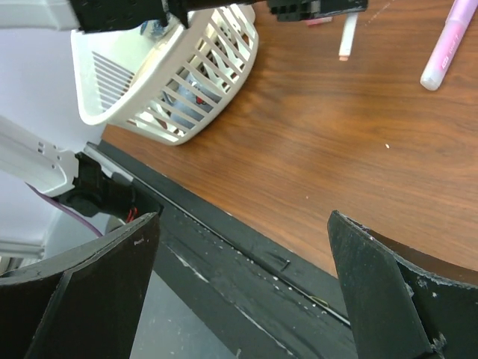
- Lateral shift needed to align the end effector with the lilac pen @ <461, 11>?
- 0.233 meters right, more or less.
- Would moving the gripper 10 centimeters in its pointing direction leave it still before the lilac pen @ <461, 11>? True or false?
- True.
